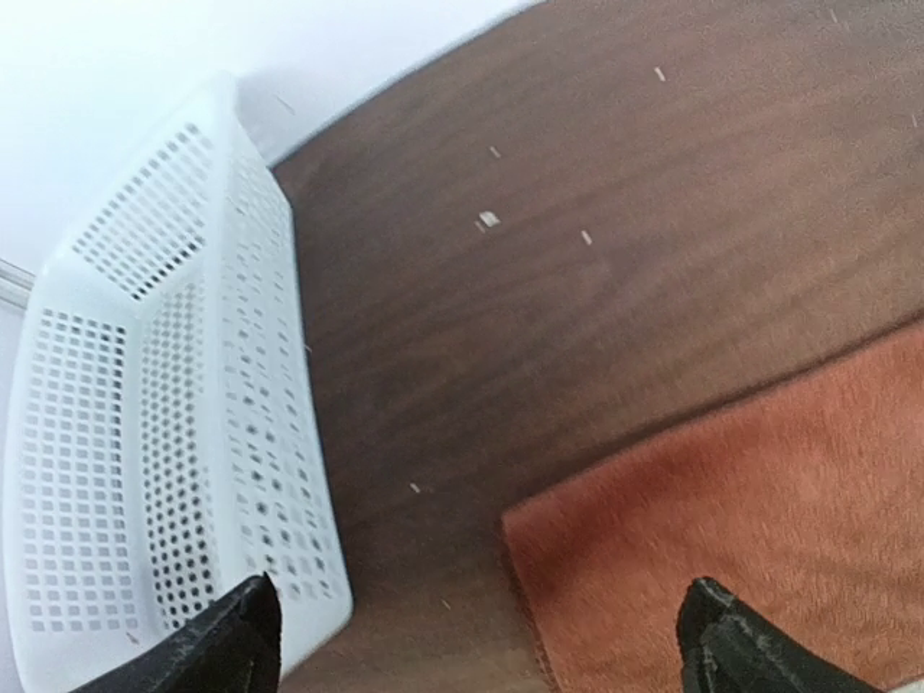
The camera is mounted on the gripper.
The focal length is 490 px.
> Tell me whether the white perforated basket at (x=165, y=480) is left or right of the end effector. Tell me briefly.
Left, as far as I can tell.
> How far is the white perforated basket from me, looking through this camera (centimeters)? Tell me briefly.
Maybe 28.9 centimetres.
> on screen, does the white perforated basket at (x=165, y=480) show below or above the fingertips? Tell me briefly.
In the image, the white perforated basket at (x=165, y=480) is above the fingertips.
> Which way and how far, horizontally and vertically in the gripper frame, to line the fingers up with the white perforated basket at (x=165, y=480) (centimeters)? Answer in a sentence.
Shift 22.1 centimetres left and 10.9 centimetres down.
